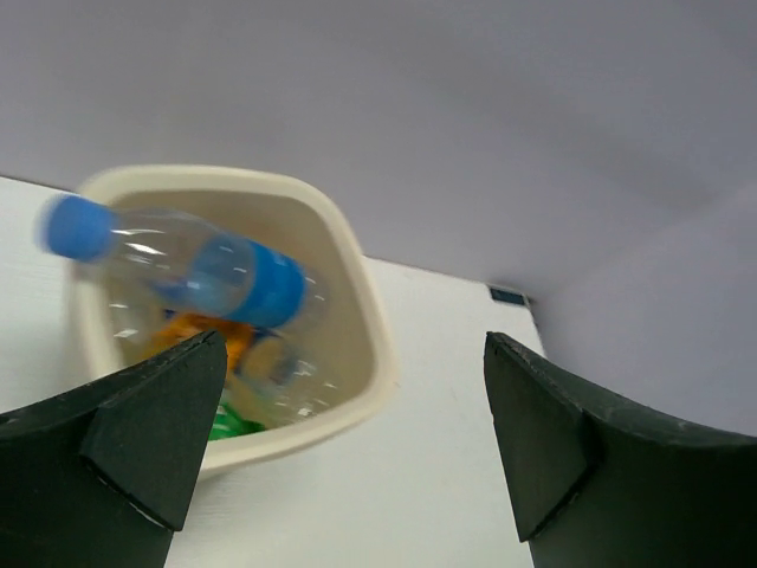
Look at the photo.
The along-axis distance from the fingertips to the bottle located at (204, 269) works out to 0.13 metres.
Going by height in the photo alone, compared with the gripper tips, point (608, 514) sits lower.
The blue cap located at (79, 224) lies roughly 0.17 metres from the fingertips.
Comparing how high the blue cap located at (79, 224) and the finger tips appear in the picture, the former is higher.
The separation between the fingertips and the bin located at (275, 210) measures 0.26 metres.
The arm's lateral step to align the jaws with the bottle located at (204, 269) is 0.11 metres to the left.
